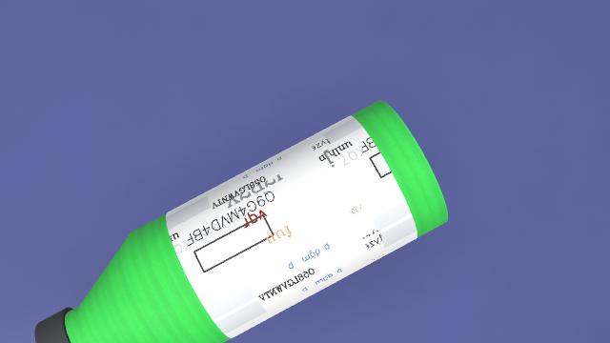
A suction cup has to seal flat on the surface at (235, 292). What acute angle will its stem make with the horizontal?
65 degrees
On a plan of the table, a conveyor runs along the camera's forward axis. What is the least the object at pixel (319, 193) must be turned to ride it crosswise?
28 degrees
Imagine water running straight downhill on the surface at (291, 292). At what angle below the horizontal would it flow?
52 degrees
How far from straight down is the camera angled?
5 degrees
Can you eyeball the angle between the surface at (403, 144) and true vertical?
76 degrees
